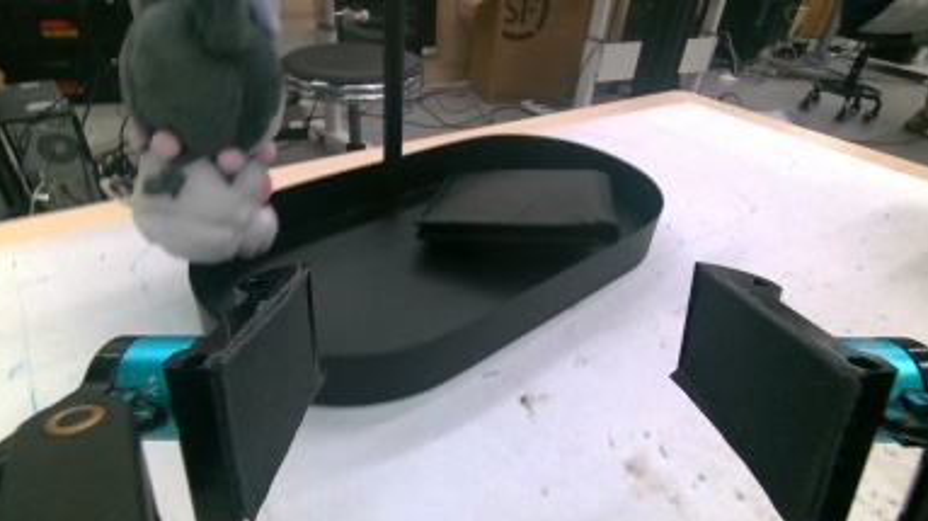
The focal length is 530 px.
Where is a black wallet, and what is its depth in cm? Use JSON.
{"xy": [500, 204], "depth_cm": 31.7}
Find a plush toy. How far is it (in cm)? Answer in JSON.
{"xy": [190, 192], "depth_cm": 22.3}
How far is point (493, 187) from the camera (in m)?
0.341
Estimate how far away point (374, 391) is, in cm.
21.8
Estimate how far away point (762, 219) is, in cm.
39.0
